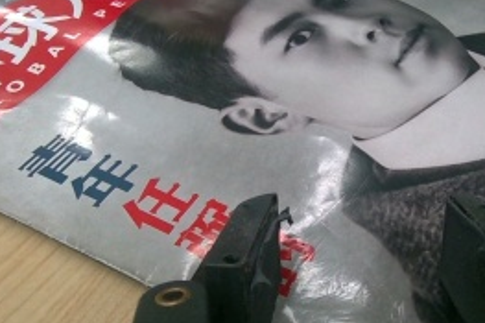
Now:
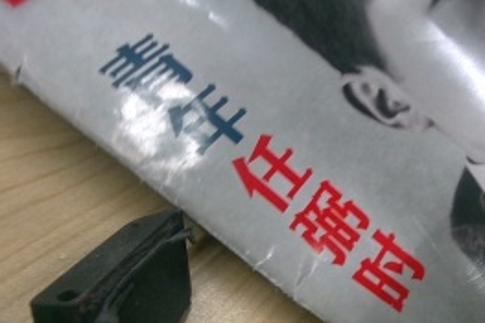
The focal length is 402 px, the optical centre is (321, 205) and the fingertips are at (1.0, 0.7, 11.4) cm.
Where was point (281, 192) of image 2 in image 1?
[167, 218]
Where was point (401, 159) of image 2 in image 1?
[284, 158]
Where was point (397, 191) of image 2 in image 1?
[281, 185]
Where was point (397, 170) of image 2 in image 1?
[280, 168]
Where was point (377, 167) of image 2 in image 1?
[260, 172]
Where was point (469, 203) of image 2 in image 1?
[361, 175]
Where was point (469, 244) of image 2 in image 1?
[363, 214]
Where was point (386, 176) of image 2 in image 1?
[270, 176]
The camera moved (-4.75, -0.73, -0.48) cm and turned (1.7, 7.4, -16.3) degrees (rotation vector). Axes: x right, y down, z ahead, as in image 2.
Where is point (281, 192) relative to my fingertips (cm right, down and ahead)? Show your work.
Match in image 1: (167, 218)
Lens distortion: small
Without the rotation = (167, 218) rotated by (-1.7, -7.4, 16.3) degrees = (106, 177)
Parallax in x = 106 − 281 = -175 px
Pixels from centre = 106 − 321 = -215 px
Depth = (focal length × move right − pixels from centre × move ahead) ÷ parallax = (402 × (-4.75) − (-215) × (-0.48)) ÷ (-175) = (-1909.5 − 103.2) ÷ (-175) = -2012.7 ÷ (-175) = 11.5 cm
Right of the camera = (x − centre x) × depth ÷ focal length = (281 − 321) × 11.5 ÷ 402 = -1.1 cm
Down from the camera = (y − centre y) × depth ÷ focal length = (192 − 205) × 11.5 ÷ 402 = -0.4 cm
From the fingertips = (right, down, depth) − fingertips = (-1.1, -0.4, 11.5) − (1.0, 0.7, 11.4) = (-2.1, -1.1, 0.1) cm
If I closed now, would that point be between the fingertips? maybe
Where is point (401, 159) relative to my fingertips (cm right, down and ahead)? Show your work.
Match in image 1: (284, 158)
Lens distortion: small
Without the rotation = (284, 158) rotated by (-1.7, -7.4, 16.3) degrees = (245, 153)
Parallax in x = 245 − 401 = -156 px
Pixels from centre = 245 − 321 = -76 px
Depth = (focal length × move right − pixels from centre × move ahead) ÷ parallax = (402 × (-4.75) − (-76) × (-0.48)) ÷ (-156) = (-1909.5 − 36.48) ÷ (-156) = -1945.98 ÷ (-156) = 12.5 cm
Right of the camera = (x − centre x) × depth ÷ focal length = (401 − 321) × 12.5 ÷ 402 = 2.5 cm
Down from the camera = (y − centre y) × depth ÷ focal length = (159 − 205) × 12.5 ÷ 402 = -1.4 cm
From the fingertips = (right, down, depth) − fingertips = (2.5, -1.4, 12.5) − (1.0, 0.7, 11.4) = (1.5, -2.1, 1.1) cm
If I closed now, would that point be between the fingertips? no
